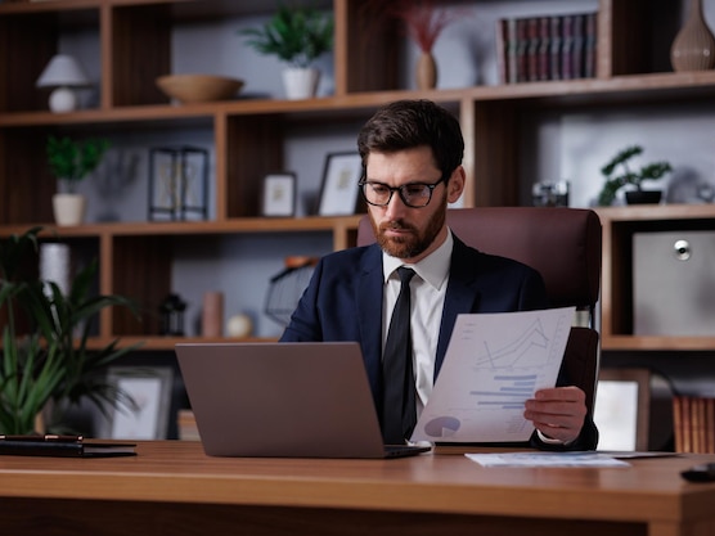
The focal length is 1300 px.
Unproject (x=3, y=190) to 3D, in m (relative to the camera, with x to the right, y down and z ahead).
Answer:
(-1.16, -0.25, 4.25)

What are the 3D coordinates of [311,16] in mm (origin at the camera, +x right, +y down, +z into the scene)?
(-142, -785, 4050)

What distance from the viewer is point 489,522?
5.31 feet

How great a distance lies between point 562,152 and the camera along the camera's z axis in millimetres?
3923

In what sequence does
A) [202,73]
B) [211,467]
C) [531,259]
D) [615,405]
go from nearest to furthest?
[211,467], [531,259], [615,405], [202,73]

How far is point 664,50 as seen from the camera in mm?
3815

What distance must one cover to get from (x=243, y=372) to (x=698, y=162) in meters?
2.37

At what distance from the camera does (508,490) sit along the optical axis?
4.73ft

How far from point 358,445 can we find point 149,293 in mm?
2590

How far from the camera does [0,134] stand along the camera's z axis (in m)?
4.24

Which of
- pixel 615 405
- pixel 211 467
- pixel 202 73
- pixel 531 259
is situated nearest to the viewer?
pixel 211 467

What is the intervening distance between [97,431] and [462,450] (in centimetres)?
262

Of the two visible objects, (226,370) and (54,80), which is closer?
(226,370)

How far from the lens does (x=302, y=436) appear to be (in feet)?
5.84

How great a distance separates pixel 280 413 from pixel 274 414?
0.01m

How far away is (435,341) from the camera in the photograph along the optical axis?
233 centimetres

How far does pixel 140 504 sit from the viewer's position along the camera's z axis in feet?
6.13

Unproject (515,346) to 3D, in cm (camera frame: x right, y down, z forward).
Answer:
(21, 10, 174)

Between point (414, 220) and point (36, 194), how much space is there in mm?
2465

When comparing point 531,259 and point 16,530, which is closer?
point 16,530

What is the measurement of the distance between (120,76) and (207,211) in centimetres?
52

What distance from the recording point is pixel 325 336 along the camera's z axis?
2.39 metres

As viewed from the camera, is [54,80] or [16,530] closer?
[16,530]
